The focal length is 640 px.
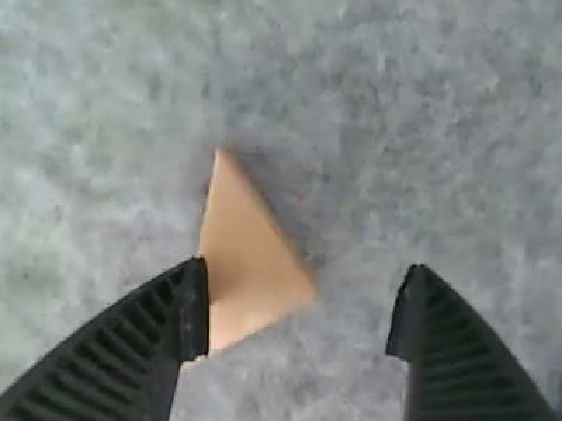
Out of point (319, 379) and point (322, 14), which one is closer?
point (322, 14)

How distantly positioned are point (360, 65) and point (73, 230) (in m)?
0.066

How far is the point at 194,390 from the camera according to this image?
0.459 ft

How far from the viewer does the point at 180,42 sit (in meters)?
0.118

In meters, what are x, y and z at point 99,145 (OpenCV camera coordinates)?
(-0.036, -0.013, 0.123)

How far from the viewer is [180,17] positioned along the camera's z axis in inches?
4.59

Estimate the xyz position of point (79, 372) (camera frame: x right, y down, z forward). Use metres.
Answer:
(-0.030, 0.024, 0.095)

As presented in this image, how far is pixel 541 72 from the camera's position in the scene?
122mm

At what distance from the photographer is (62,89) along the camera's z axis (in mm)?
120

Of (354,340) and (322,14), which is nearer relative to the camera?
(322,14)

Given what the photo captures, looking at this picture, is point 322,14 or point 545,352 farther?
point 545,352

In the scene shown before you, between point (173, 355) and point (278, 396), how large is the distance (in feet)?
0.128

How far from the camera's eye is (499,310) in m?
0.136

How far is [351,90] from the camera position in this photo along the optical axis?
122 mm

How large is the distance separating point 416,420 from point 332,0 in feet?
0.239

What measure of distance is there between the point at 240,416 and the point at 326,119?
0.067 meters

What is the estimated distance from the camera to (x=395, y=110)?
12.3 centimetres

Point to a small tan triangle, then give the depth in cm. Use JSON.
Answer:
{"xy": [245, 267], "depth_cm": 12.0}
